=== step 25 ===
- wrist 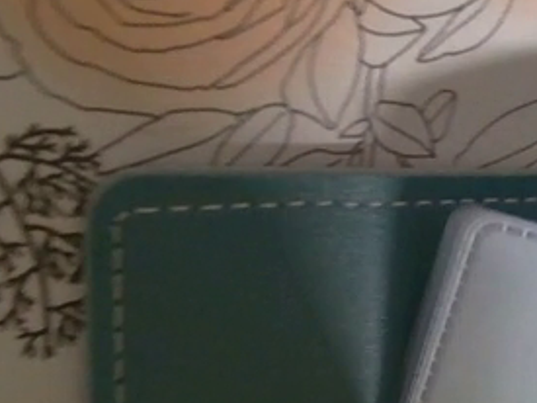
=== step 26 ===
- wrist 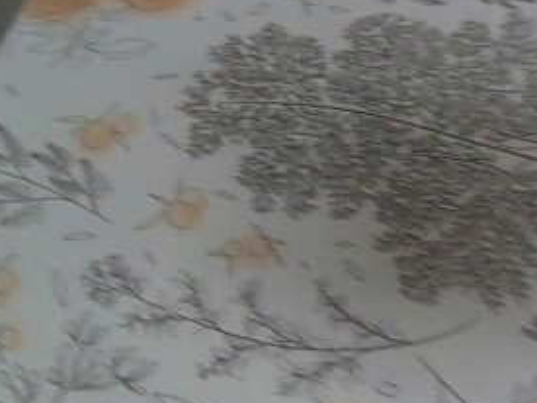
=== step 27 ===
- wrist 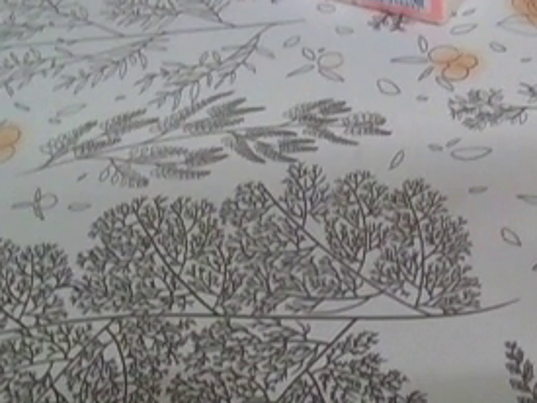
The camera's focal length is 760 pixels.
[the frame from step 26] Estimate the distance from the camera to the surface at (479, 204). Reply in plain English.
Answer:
The surface at (479, 204) sits 237 millimeters from the camera.
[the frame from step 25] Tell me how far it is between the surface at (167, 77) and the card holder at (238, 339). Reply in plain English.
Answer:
The distance separating the surface at (167, 77) and the card holder at (238, 339) is roughly 29 millimeters.
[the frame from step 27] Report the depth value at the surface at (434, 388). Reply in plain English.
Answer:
Looking through the camera, the surface at (434, 388) is about 167 millimeters away.
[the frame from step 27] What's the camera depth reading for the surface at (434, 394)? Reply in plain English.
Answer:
Seen from the camera, the surface at (434, 394) lies at a depth of 167 millimeters.
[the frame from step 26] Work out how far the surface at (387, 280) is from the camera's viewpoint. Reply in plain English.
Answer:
Measured from the camera, the surface at (387, 280) is 236 millimeters away.
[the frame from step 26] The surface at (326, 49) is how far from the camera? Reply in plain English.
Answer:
The z-distance from the camera to the surface at (326, 49) is 275 millimeters.
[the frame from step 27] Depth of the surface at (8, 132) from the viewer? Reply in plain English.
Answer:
Seen from the camera, the surface at (8, 132) lies at a depth of 259 millimeters.
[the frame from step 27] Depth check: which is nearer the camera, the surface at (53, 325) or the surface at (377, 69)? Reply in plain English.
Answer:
Comparing how far the surface at (53, 325) and the surface at (377, 69) are from the camera, the nearer is the surface at (53, 325).
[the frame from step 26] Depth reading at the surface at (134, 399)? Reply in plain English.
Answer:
The estimated depth of the surface at (134, 399) from the camera is 243 millimeters.
